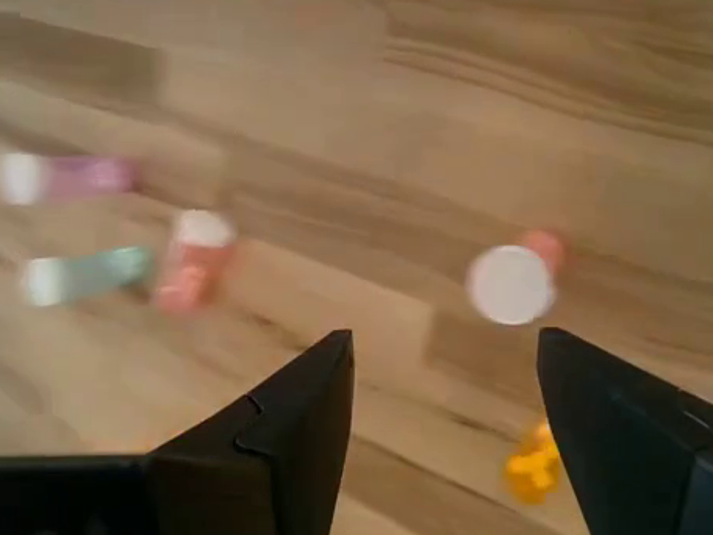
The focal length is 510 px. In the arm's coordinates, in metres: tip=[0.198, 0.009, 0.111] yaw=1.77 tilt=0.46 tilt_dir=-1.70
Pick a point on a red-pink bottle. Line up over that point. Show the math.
Red-pink bottle: pixel (508, 282)
Spot straight below the gripper: (525, 276)
Gap right in the picture ≈ -0.005 m
Gap up in the picture ≈ -0.002 m
Picture right, in the arm's axes = (cos(yaw), sin(yaw)) = (cos(1.77), sin(1.77)) = (-0.198, 0.980)
Picture up, in the arm's axes = (-sin(yaw), cos(yaw)) = (-0.980, -0.198)
Move = gap right × picture right + gap up × picture up = -0.005 × (-0.198, 0.980) + (-0.002) × (-0.980, -0.198) = (0.003, -0.005) m
Target = tip + move = (0.198, 0.009) + (0.003, -0.005) = (0.201, 0.004) m
Distance to move = √(0.003² + (-0.005)²) = 0.006 m
Already lined up (within 0.02 m)? 0.006 < 0.02, so yes
